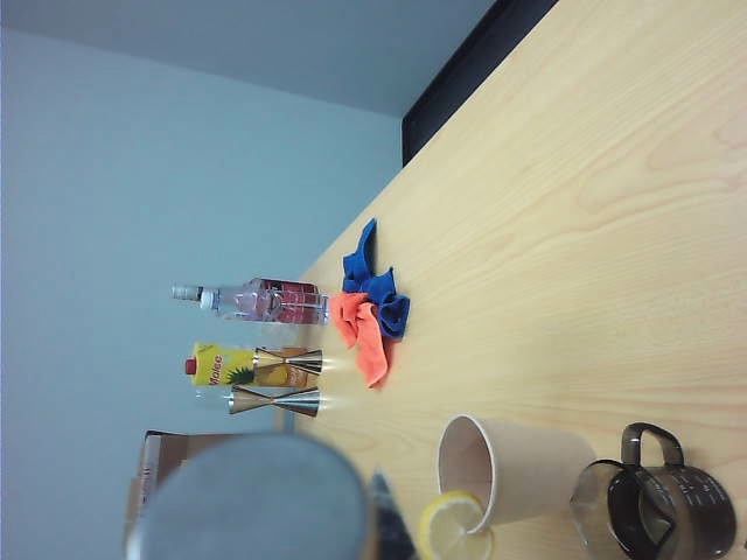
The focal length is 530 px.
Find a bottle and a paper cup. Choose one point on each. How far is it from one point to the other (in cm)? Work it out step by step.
Bottle: at (263, 298), depth ≈ 100.7 cm
Paper cup: at (522, 469), depth ≈ 33.5 cm
Difference in the image plane ≈ 32.2 cm
Depth difference = 100.7 − 33.5 = 67.2 cm
Total distance = √(difference in the image plane² + depth difference²) = √(32.2² + 67.2²) = 74.5 cm
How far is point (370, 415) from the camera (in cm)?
76.8
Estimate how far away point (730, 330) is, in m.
0.29
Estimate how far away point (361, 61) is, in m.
2.10
